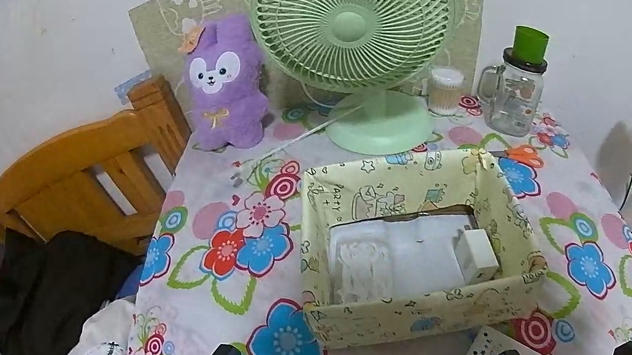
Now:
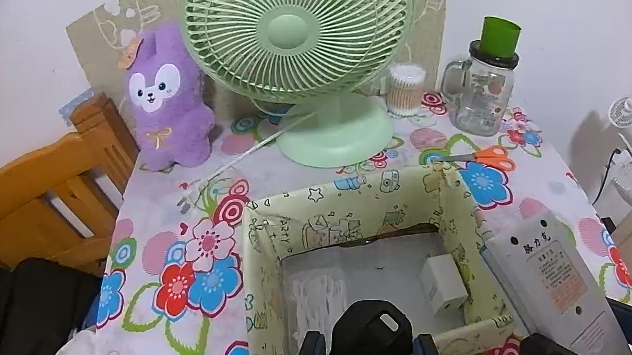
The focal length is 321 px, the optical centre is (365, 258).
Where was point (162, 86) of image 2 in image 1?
[222, 71]
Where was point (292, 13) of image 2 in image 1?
[353, 11]
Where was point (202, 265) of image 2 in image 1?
[252, 232]
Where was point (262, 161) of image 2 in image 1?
[311, 146]
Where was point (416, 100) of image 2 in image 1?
[455, 101]
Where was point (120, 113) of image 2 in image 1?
[176, 96]
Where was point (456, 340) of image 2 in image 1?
[487, 290]
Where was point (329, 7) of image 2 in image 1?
[384, 9]
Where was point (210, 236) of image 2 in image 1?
[261, 207]
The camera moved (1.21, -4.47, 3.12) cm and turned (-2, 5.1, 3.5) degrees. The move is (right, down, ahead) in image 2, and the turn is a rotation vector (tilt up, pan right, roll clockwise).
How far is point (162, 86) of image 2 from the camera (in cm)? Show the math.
Match in image 1: (222, 71)
Lens distortion: too large to triangulate
Estimated depth ≈ 32.2 cm
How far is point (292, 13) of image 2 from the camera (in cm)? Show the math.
Match in image 1: (353, 11)
Lens distortion: too large to triangulate
Estimated depth ≈ 19.6 cm
